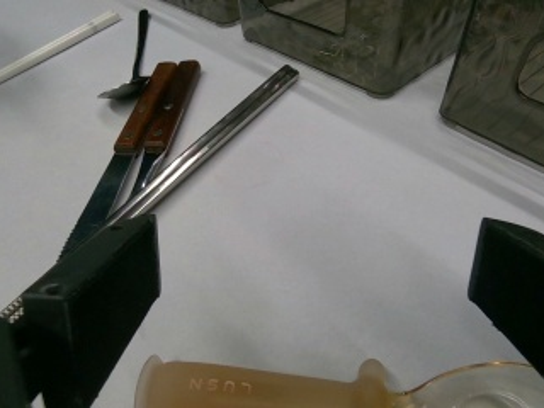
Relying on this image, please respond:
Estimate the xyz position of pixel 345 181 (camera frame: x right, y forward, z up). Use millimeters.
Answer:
(38, 191, 12)

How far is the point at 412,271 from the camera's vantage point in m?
0.15

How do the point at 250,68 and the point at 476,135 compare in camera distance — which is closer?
the point at 476,135

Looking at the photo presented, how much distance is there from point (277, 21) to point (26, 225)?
210 mm

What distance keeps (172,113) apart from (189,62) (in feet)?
0.21

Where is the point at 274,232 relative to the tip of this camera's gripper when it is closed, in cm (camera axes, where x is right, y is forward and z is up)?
(-0.9, 6.2, -0.7)

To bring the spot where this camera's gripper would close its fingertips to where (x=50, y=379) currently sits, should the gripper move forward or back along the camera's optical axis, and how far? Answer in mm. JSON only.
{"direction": "back", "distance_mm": 53}

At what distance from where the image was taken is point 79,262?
0.223ft

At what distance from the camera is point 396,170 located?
7.59 inches

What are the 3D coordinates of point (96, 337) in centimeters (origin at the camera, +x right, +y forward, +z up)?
(-3.1, 6.5, -2.3)

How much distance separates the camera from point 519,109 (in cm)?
17.7

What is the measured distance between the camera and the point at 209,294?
0.15 metres

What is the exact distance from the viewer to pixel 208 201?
192 mm

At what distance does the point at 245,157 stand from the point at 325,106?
0.07 meters

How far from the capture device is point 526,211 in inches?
6.61

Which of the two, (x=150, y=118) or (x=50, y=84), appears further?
(x=50, y=84)

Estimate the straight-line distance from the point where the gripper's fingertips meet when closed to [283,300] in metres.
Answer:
0.05

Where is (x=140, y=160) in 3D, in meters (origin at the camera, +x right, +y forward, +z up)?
(-0.076, 0.215, 0.025)

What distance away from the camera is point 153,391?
11.7 centimetres

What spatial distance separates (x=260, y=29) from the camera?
289 mm

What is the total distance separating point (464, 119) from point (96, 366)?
209mm

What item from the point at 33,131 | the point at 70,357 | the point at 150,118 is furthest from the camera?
the point at 33,131

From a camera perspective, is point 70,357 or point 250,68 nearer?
point 70,357

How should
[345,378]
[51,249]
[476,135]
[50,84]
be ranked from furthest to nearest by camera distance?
[50,84] → [476,135] → [51,249] → [345,378]

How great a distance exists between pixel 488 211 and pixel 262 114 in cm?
14.0

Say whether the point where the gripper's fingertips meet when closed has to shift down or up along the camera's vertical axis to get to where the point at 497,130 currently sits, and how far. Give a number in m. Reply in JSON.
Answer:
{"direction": "up", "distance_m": 0.045}

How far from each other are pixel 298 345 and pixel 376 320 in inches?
1.24
